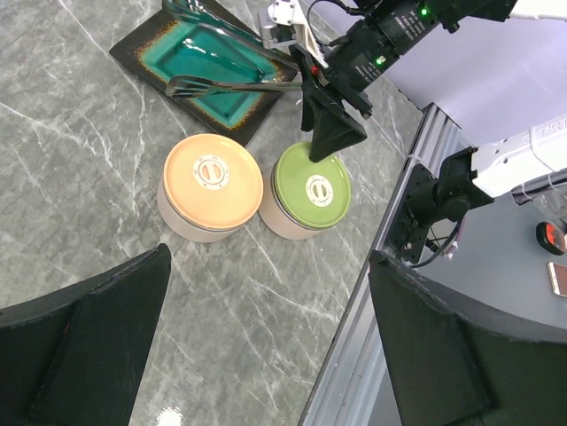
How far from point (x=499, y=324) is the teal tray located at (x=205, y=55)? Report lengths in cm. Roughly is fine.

Around 54 centimetres, point to point.

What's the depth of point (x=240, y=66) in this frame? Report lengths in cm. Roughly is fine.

About 54 centimetres.

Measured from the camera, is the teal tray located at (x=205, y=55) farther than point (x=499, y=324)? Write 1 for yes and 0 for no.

1

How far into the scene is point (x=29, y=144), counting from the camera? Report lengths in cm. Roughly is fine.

Close to 38 centimetres.

